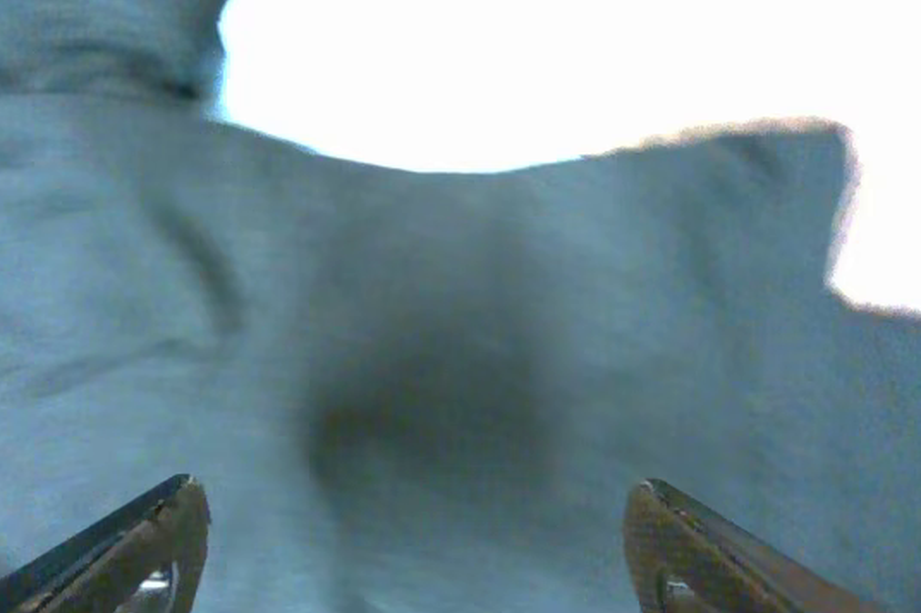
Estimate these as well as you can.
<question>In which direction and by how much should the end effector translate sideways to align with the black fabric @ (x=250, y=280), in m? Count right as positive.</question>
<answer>-0.05</answer>
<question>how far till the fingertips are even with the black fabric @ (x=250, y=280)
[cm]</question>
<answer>9</answer>
